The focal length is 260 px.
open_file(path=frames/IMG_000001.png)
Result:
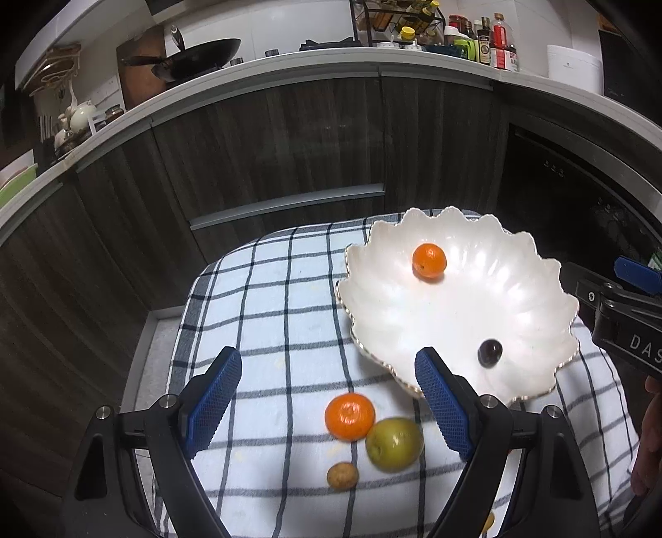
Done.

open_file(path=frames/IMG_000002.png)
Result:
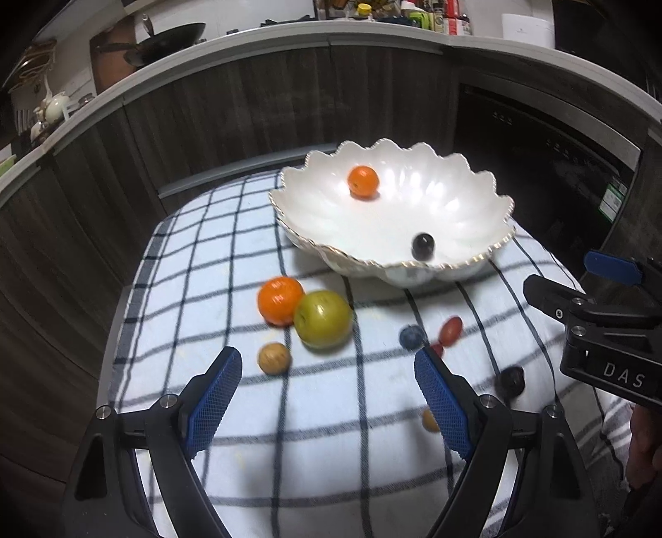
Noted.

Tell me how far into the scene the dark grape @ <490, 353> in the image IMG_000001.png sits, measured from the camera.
Around 21.3 cm.
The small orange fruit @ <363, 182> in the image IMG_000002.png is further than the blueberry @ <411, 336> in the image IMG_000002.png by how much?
Around 12.8 cm.
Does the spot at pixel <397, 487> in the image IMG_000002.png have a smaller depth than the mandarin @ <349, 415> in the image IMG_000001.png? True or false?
True.
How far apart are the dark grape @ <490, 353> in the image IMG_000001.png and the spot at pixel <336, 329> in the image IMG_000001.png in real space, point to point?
Around 17.6 cm.
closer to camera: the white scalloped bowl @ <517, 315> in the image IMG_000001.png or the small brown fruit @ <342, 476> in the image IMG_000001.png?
The small brown fruit.
